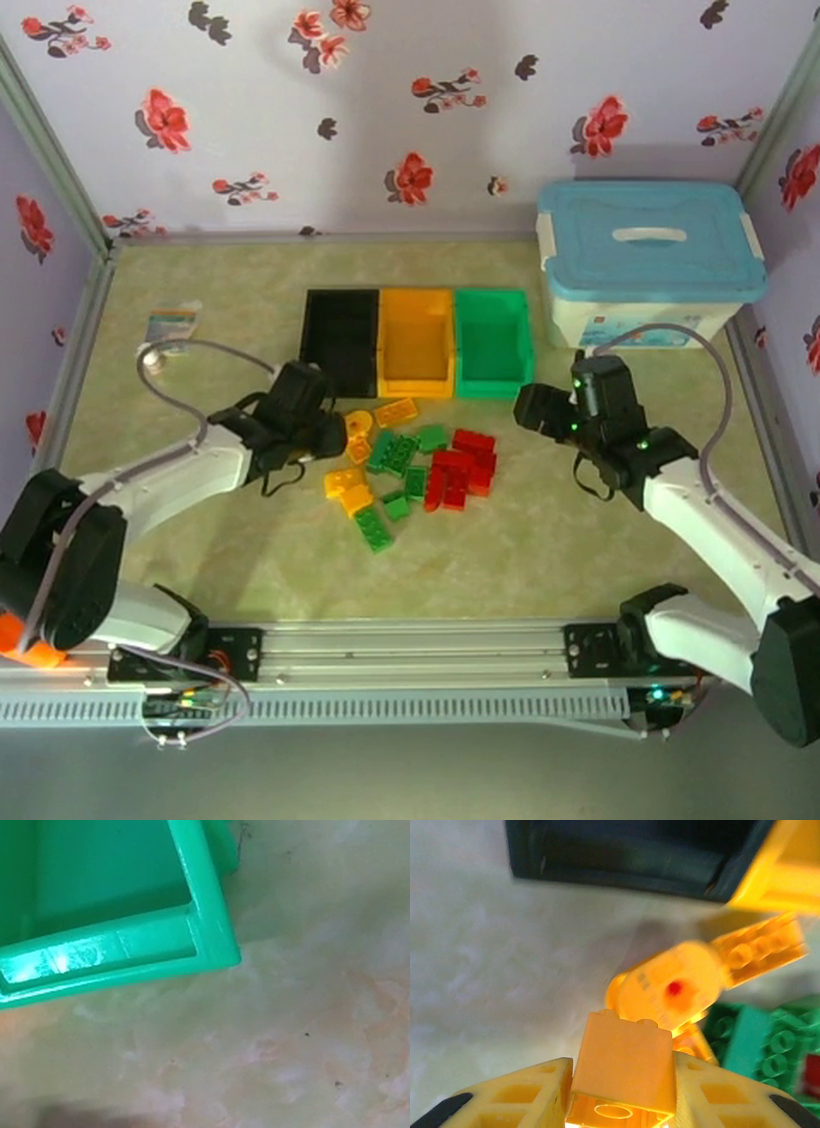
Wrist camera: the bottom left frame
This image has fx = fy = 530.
what is distance between the surface at (136, 911) and the surface at (205, 957)
Round it. Use a full sentence.
=> Taking depth into account, the surface at (136, 911) and the surface at (205, 957) are 0.07 m apart.
What distance is the surface at (136, 911) from the camera at? Round it. Use a full sentence.
=> The z-distance from the camera to the surface at (136, 911) is 0.26 m.
What is the direct line distance between the surface at (238, 1112) and the surface at (328, 960)? Round it. Use a full sentence.
=> Between the surface at (238, 1112) and the surface at (328, 960), the distance is 0.07 m.
Camera distance of the surface at (88, 823)? Round it. Use a full sentence.
=> The camera's distance to the surface at (88, 823) comes out to 0.28 m.
How far does the camera sit from the surface at (371, 851)? Round it. Use a full sentence.
=> From where the picture was taken, the surface at (371, 851) is about 0.23 m away.
